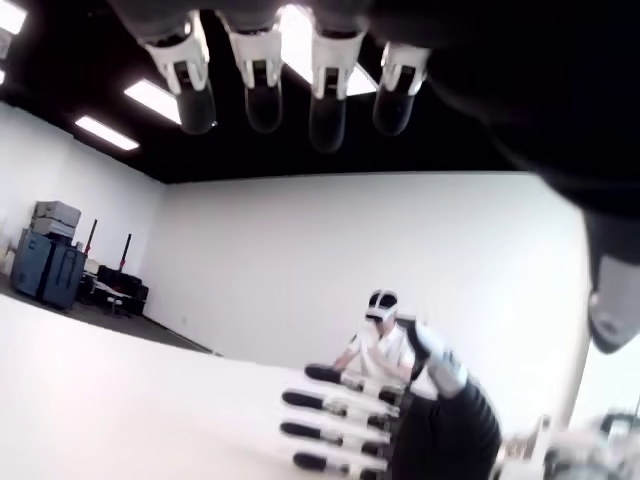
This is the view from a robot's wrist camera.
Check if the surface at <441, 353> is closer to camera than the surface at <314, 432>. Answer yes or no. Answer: yes
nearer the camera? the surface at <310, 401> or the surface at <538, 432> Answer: the surface at <538, 432>
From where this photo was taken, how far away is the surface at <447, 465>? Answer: 0.233 m
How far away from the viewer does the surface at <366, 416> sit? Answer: 0.304 m
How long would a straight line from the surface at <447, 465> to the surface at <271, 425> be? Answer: 0.203 m
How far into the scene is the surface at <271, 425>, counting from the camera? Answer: 0.385 m
